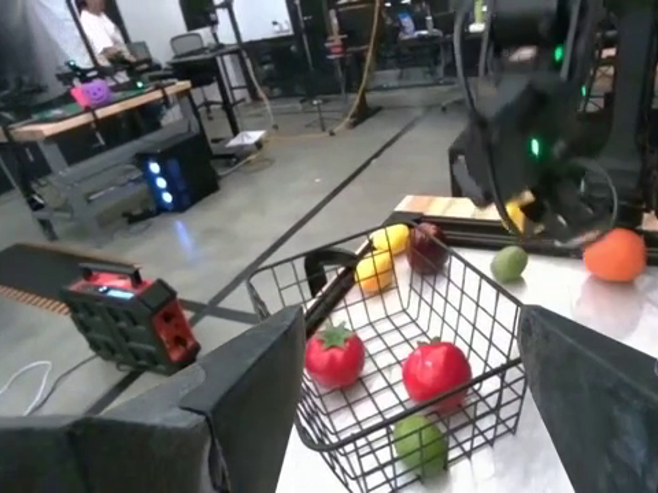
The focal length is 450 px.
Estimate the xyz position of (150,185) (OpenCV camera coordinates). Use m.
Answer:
(-1.379, -0.473, 3.587)

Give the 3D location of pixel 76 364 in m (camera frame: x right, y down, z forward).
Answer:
(-1.164, 0.550, 2.150)

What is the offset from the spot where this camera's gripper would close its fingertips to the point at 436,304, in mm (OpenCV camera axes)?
(130, 61, 498)

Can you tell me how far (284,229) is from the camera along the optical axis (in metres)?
2.98

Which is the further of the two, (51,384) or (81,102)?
(81,102)

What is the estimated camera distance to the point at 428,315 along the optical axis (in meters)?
0.59

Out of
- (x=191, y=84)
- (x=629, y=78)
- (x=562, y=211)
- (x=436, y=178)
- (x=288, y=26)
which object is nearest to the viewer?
(x=562, y=211)

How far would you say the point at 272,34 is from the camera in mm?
5385

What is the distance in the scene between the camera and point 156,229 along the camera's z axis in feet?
11.18

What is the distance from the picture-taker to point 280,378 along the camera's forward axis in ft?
0.28

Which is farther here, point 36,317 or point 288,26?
point 288,26

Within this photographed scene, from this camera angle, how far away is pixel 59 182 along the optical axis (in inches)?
121.45

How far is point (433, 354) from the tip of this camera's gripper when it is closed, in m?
0.35

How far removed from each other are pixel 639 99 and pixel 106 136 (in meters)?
3.64

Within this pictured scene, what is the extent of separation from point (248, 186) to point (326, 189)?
0.78 meters

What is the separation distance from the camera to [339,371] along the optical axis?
0.47m

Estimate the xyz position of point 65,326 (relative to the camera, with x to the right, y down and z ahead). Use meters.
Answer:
(-1.389, 0.426, 2.468)

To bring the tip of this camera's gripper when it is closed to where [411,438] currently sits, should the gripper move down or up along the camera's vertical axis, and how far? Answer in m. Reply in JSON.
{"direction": "down", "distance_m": 0.147}

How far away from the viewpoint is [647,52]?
468mm

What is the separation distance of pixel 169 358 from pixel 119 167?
219.8cm

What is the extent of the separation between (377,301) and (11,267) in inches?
138.80

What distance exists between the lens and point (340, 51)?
15.399ft

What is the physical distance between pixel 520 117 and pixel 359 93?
16.380ft

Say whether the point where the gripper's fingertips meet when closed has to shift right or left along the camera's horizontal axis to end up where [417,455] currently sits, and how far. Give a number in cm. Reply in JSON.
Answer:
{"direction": "right", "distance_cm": 5.7}

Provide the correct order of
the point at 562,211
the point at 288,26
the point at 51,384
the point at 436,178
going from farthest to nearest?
1. the point at 288,26
2. the point at 436,178
3. the point at 51,384
4. the point at 562,211

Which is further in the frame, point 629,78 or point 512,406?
point 629,78

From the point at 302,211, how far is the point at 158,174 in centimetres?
119.1
